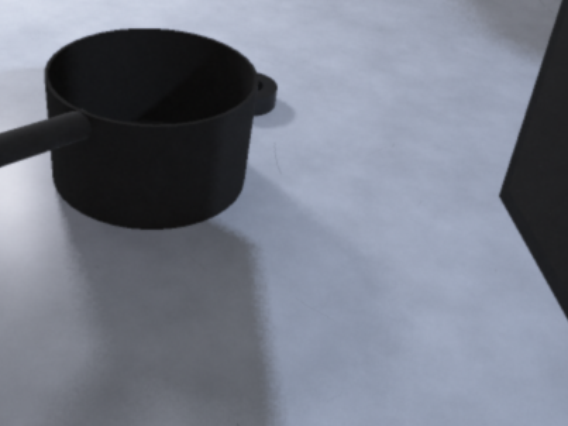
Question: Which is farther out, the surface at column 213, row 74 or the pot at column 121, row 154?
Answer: The surface at column 213, row 74

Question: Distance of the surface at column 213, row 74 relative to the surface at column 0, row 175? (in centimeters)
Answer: 20.4 centimeters

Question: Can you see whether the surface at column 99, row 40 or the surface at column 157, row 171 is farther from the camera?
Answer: The surface at column 99, row 40

